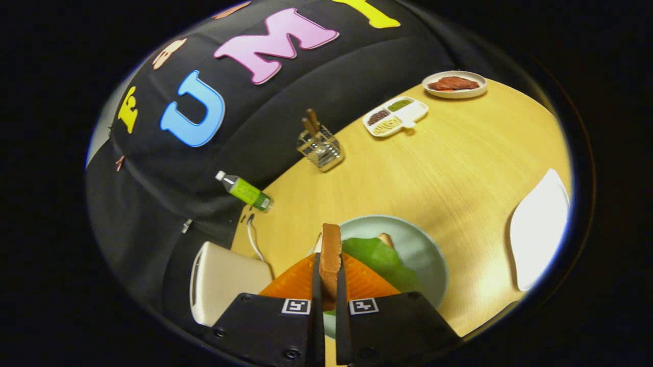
<question>Along the viewing direction, how far away is the spot at (303, 80)?</question>
<answer>0.419 metres</answer>
<question>Which sits further from the lens, the divided white dish seen at (395, 116) or the green bottle seen at (247, 192)?</question>
<answer>the green bottle</answer>
<question>Which one is closer up, the spot at (390, 172) or the pale green plate seen at (426, 250)?</question>
<answer>the pale green plate seen at (426, 250)</answer>
<question>Am I right that the spot at (360, 145) is closer to the camera than the cream toaster seen at (224, 283), or not?</question>
<answer>no</answer>
<question>Camera distance of the spot at (365, 102)?</question>
<answer>0.494 metres</answer>
<question>What depth would a depth sensor at the camera report for the spot at (279, 225)?</question>
<answer>0.395 metres</answer>
<question>How far back is the spot at (400, 124) relative to the spot at (238, 269), as seen by the camera?</question>
<answer>0.100 metres</answer>
<question>Please estimate how far the divided white dish seen at (395, 116) lies from the cream toaster seen at (224, 283).</question>
<answer>0.500 metres</answer>
